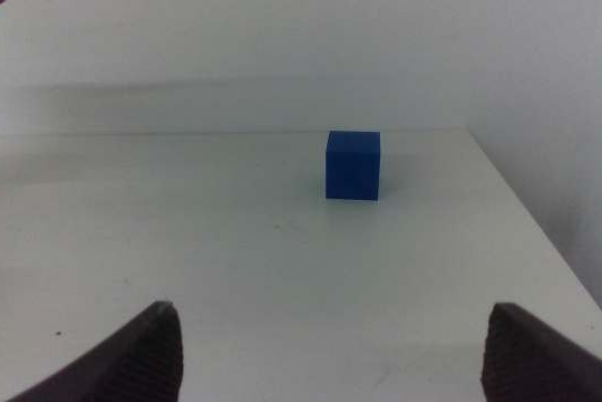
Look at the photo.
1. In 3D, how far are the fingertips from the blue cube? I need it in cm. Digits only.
35.7
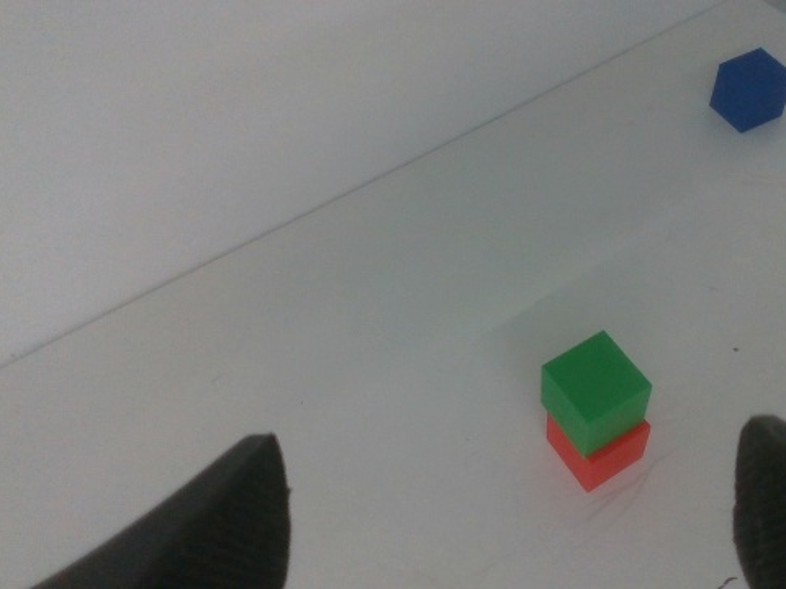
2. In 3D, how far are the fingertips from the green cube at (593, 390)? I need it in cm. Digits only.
33.6
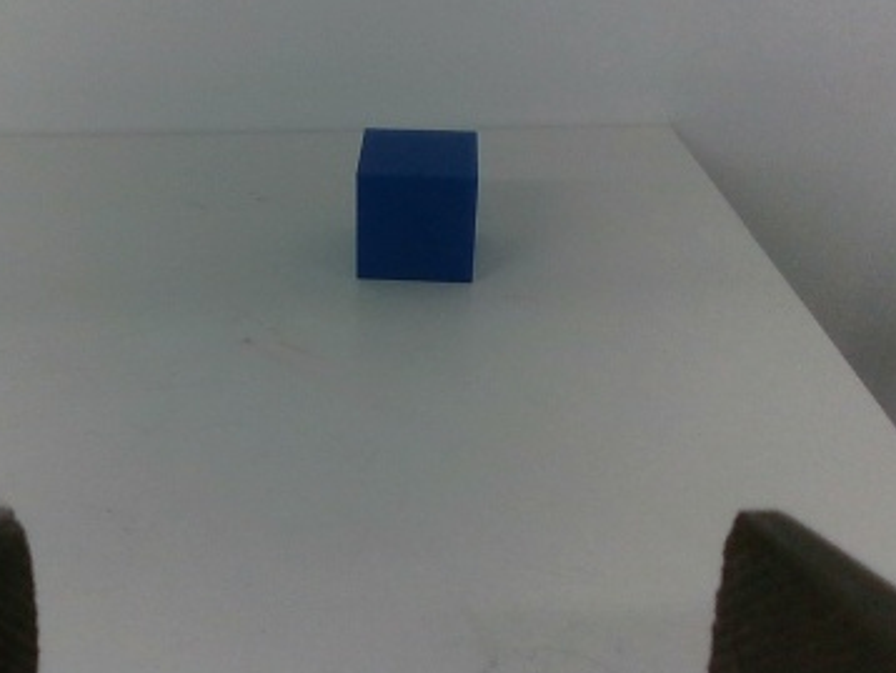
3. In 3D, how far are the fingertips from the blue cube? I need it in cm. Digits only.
35.8
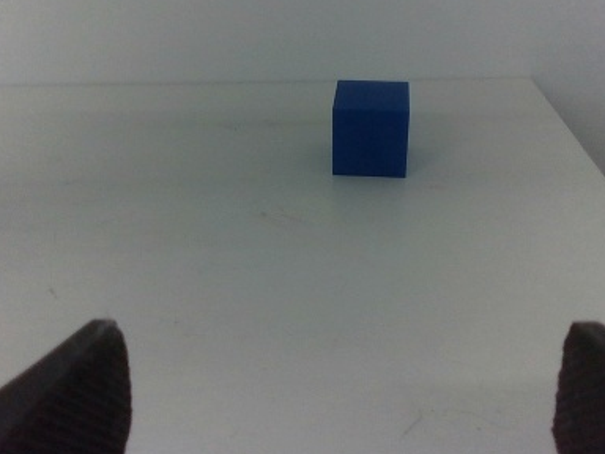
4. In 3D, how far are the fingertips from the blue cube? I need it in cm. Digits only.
35.8
